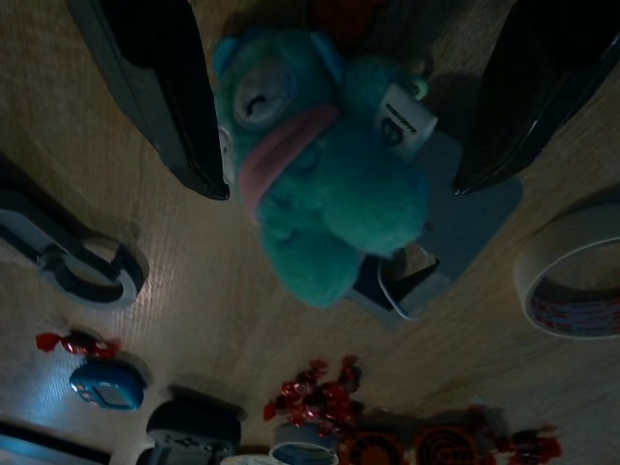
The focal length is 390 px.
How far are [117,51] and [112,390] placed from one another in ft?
1.22

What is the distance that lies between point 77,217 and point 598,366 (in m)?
0.37

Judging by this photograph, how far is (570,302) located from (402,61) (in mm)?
185

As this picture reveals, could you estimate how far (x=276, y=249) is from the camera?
130 mm

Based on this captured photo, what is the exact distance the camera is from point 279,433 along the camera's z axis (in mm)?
412

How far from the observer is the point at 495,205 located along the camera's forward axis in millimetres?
143

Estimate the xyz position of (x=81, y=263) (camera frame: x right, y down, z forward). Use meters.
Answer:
(-0.138, 0.016, 0.230)

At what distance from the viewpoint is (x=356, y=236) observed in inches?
4.39

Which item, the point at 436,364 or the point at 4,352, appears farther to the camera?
the point at 4,352

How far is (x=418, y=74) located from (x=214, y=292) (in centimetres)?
18.7

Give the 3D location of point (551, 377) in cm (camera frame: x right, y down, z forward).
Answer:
(19.1, 10.9, 29.5)

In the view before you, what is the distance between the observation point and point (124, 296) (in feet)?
0.86

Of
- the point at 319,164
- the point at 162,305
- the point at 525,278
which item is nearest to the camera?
the point at 319,164

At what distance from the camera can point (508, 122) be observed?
0.08 m

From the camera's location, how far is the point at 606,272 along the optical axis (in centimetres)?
21.2

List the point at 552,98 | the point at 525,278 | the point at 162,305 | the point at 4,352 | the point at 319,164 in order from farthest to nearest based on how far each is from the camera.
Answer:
1. the point at 4,352
2. the point at 162,305
3. the point at 525,278
4. the point at 319,164
5. the point at 552,98

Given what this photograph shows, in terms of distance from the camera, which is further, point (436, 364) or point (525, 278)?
point (436, 364)

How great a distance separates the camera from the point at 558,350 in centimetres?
26.8

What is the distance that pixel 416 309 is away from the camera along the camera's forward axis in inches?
6.94

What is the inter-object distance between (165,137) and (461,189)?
7.9cm

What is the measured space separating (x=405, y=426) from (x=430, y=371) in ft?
0.37

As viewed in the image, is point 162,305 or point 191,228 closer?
point 191,228

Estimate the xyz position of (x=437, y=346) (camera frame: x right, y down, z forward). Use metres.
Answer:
(0.095, 0.080, 0.280)
